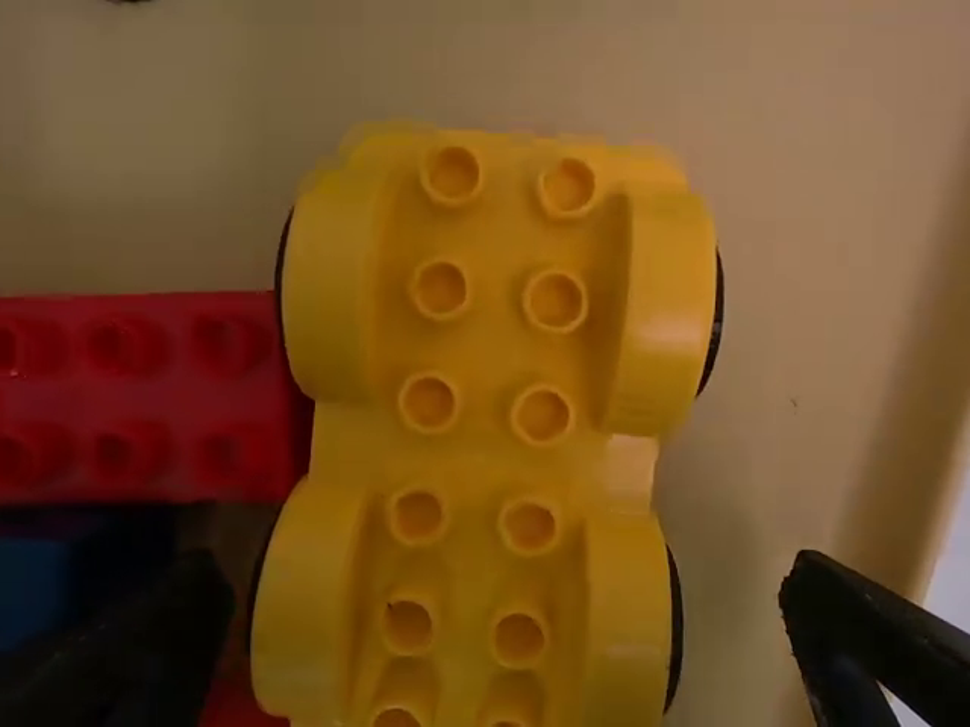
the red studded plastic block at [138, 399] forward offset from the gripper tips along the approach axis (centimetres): 0.6
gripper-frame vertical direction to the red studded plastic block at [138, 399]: up
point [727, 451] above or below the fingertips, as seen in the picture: above
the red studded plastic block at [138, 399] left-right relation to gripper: left
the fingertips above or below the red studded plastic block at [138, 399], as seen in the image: below
